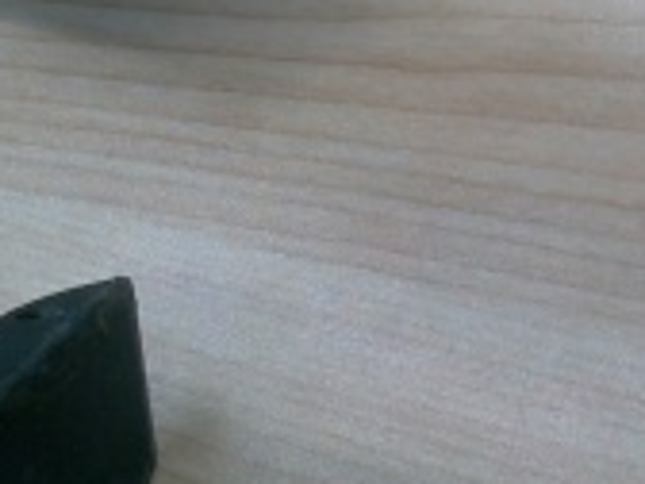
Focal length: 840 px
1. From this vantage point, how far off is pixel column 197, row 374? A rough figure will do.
around 0.10 meters
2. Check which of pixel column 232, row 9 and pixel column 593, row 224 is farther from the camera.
pixel column 232, row 9
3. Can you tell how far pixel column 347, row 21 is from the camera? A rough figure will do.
around 0.13 meters
